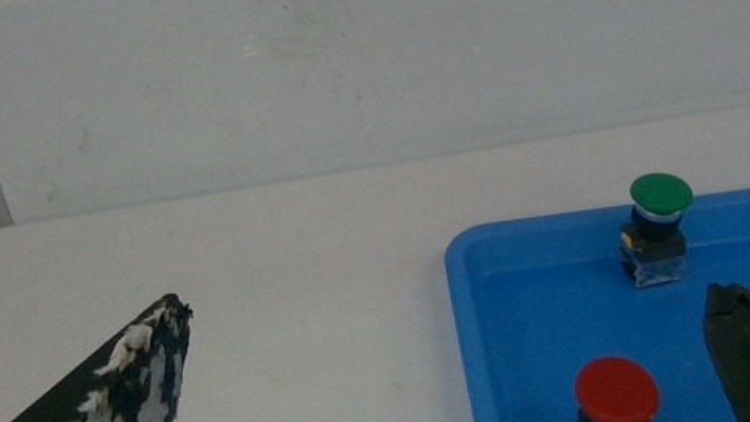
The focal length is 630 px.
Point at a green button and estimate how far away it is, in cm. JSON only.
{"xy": [660, 194], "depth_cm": 40.0}
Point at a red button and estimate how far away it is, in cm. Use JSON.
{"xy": [616, 389], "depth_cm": 29.2}
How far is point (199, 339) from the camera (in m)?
0.449
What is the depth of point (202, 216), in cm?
56.8
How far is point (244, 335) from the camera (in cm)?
44.7
